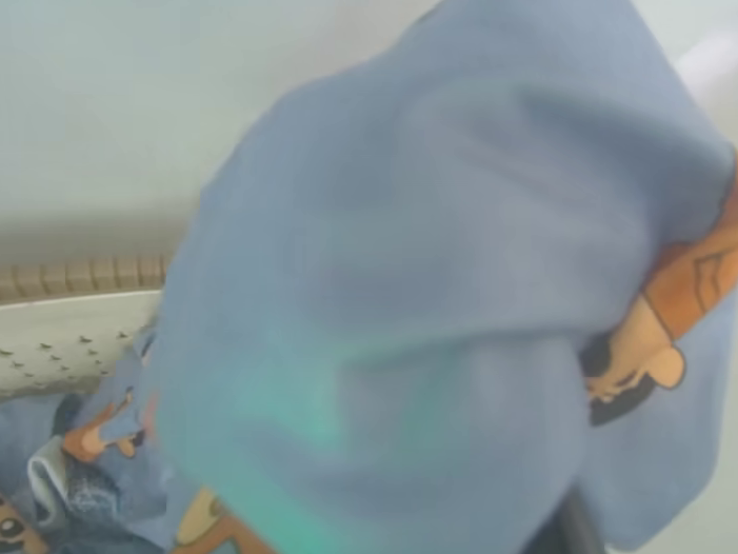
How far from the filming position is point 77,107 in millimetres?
141

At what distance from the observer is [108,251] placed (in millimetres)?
202

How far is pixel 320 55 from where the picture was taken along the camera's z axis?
5.38 inches

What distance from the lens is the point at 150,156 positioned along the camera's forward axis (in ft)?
0.521

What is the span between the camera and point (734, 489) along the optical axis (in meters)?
0.393

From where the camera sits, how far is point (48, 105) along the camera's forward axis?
0.138 metres

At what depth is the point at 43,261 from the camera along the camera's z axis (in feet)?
0.654
